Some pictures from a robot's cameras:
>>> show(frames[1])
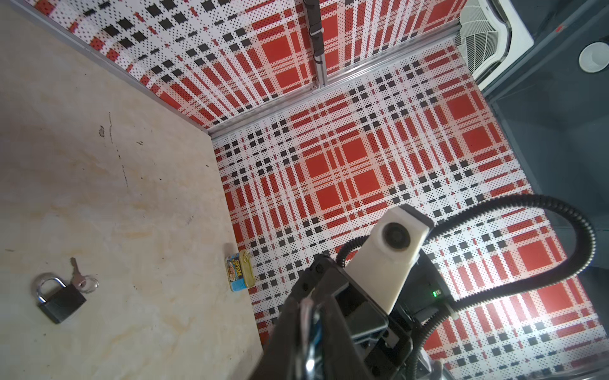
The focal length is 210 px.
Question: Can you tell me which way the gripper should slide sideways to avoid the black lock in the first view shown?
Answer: right

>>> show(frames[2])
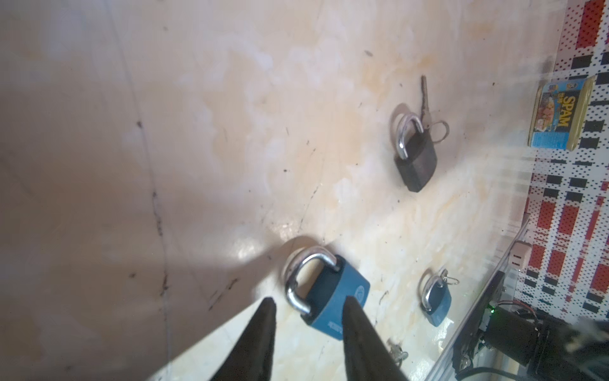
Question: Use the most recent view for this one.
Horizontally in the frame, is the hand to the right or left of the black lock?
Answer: left

